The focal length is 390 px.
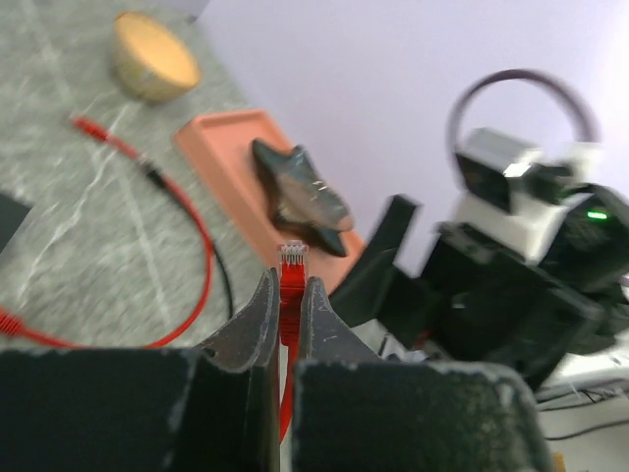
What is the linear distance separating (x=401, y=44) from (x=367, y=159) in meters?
0.206

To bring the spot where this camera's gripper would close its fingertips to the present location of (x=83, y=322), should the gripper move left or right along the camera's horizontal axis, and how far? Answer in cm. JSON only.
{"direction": "left", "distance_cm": 17.4}

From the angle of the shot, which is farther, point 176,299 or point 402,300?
point 176,299

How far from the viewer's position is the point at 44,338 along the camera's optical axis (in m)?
0.269

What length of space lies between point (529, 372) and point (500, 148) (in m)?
0.121

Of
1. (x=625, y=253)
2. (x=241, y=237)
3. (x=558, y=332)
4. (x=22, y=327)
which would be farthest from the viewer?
(x=241, y=237)

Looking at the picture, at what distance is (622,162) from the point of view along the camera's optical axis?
0.601 metres

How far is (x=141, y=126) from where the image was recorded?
470 millimetres

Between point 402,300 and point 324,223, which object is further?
point 324,223

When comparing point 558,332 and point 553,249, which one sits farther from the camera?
point 553,249

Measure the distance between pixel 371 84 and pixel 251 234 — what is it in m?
0.383

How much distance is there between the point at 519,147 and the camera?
8.26 inches

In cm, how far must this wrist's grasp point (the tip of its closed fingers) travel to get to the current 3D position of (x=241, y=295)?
31.3

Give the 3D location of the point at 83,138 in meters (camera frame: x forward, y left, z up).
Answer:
(0.393, 0.237, 0.103)

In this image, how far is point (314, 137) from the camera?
2.499 feet

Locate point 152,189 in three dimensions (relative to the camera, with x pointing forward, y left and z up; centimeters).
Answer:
(42.9, 18.0, 5.5)

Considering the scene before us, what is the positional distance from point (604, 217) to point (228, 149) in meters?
0.462

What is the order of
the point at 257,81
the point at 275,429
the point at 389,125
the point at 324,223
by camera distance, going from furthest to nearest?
the point at 257,81 → the point at 389,125 → the point at 324,223 → the point at 275,429

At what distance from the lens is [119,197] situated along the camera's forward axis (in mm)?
389

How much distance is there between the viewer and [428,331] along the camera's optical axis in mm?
270

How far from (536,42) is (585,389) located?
0.611 metres

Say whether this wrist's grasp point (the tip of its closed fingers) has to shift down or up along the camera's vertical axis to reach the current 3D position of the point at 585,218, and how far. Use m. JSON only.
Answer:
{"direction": "up", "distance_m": 0.031}

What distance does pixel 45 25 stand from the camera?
0.437m

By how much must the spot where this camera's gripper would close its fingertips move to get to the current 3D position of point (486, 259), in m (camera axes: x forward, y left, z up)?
(0.084, -0.111, 0.005)

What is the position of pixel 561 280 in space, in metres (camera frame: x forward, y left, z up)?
(0.262, -0.171, -0.029)

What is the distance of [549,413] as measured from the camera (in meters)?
0.751

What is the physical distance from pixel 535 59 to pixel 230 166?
0.504 m
